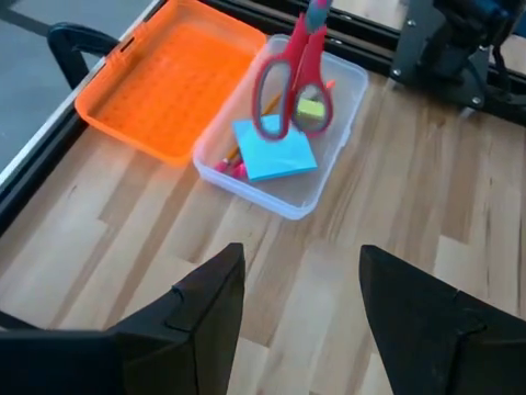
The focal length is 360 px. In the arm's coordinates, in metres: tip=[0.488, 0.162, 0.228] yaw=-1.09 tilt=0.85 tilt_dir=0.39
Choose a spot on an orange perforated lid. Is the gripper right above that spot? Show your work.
Orange perforated lid: at (150, 100)
Where the gripper would land: (263, 348)
Offset right in the picture ≈ -0.138 m
Offset up in the picture ≈ 0.266 m
Picture right, in the arm's axes = (cos(yaw), sin(yaw)) = (cos(-1.09), sin(-1.09)) = (0.462, -0.887)
Picture up, in the arm's axes = (-sin(yaw), cos(yaw)) = (0.887, 0.462)
Move = offset right * picture right + offset up * picture up = -0.138 * (0.462, -0.887) + 0.266 * (0.887, 0.462) = (0.172, 0.245) m
Goal = tip + move = (0.488, 0.162) + (0.172, 0.245) = (0.660, 0.407) m
Distance to move = sqrt(0.172^2 + 0.245^2) = 0.299 m
Lined up (within 0.02 m)? 0.299 >= 0.02, so no
